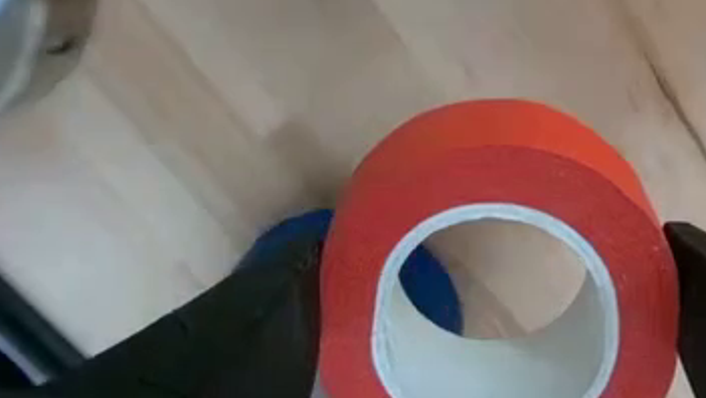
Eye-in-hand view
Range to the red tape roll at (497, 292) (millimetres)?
Approximately 164 mm
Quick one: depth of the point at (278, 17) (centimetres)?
Approximately 14.5 cm
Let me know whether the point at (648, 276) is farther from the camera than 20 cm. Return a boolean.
False
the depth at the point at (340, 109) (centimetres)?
Approximately 15.2 cm
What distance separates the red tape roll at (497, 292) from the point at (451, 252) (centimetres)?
Approximately 1.6 cm
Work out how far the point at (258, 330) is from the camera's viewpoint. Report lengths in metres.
Approximately 0.077 m
